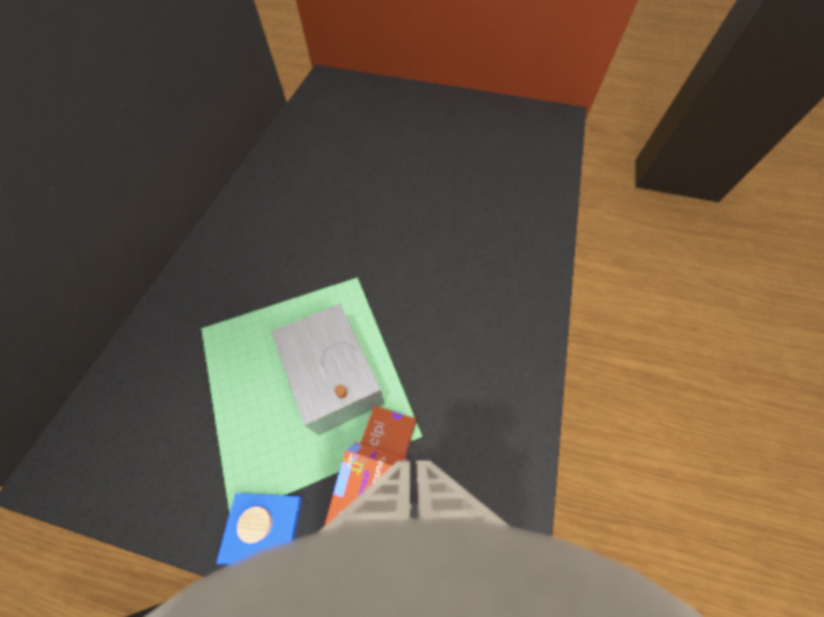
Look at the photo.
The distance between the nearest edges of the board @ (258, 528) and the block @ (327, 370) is 3 inches.
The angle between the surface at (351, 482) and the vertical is 64°.
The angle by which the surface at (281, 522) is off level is 1°.
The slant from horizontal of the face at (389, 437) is 0°.
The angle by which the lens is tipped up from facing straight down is 31°.
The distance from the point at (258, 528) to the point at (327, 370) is 8 inches.
